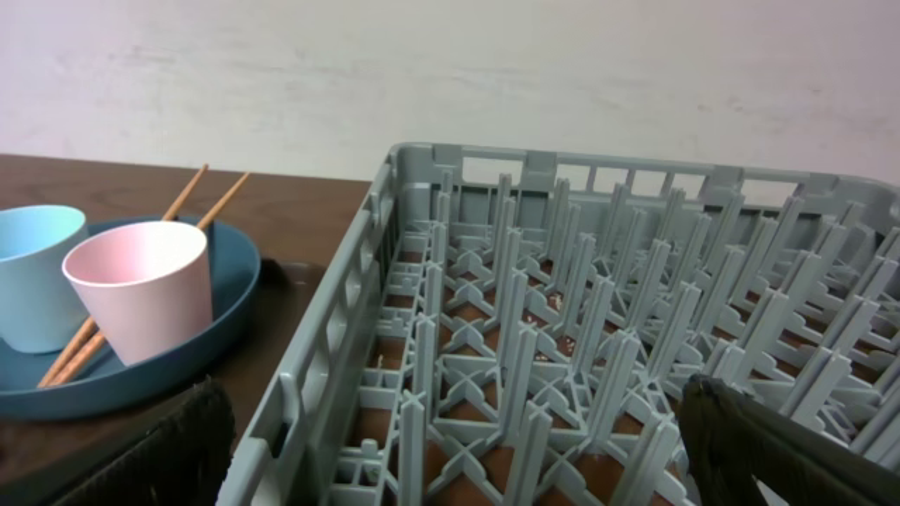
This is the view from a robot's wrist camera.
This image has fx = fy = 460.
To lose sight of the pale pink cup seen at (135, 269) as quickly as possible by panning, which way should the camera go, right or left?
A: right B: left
A
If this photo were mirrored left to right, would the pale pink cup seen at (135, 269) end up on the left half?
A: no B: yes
A
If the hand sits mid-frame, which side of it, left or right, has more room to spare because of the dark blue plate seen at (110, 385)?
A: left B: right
B
